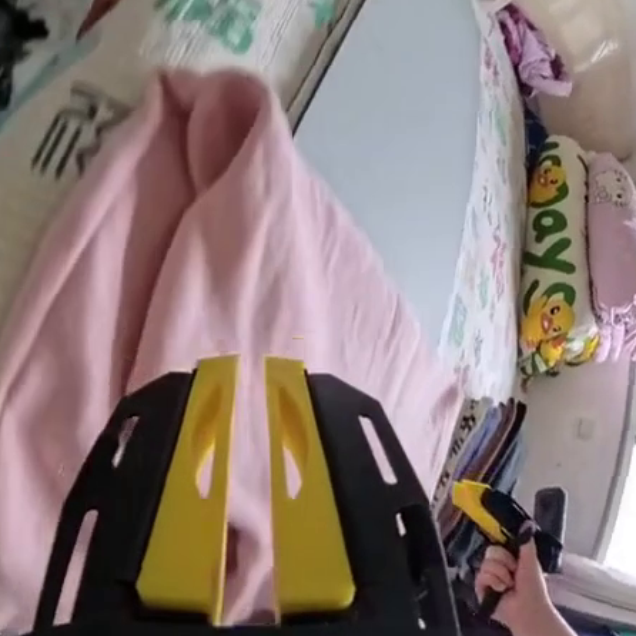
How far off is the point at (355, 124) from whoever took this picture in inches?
roughly 18.6 inches
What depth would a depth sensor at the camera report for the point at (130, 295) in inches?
roughly 10.0 inches
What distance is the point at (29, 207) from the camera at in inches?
roughly 8.7 inches
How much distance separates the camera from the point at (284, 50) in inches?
roughly 14.6 inches
